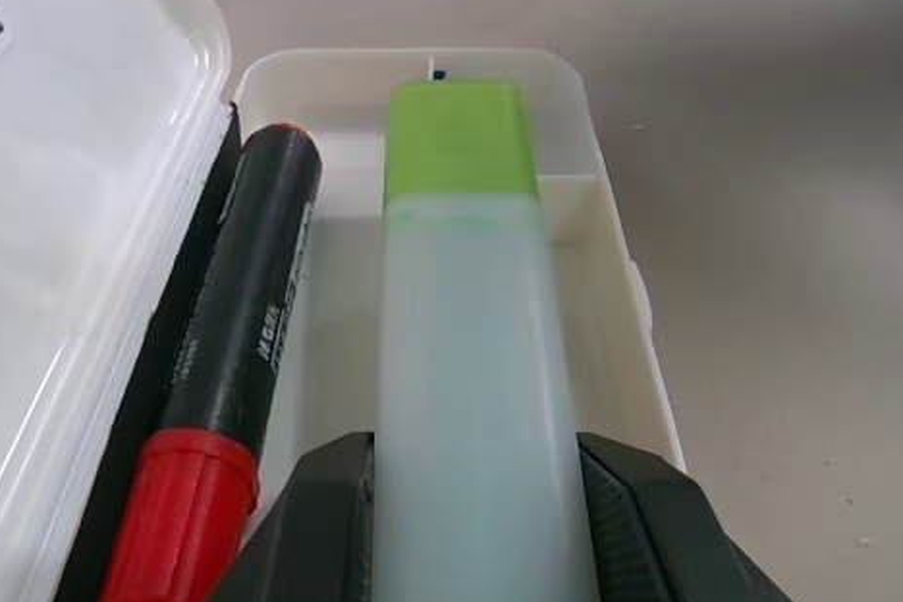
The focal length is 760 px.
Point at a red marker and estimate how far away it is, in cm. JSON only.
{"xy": [195, 481], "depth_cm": 11.2}
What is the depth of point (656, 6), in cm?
25.3
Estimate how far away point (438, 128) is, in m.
0.121
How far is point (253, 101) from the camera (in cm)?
19.5
